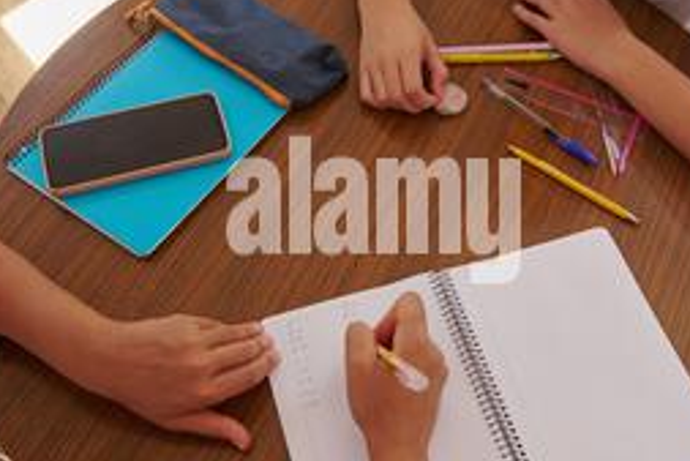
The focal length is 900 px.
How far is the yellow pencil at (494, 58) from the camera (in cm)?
98.9
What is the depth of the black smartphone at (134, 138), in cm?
90.9
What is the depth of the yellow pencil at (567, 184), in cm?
90.7
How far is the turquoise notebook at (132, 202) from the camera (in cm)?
92.8
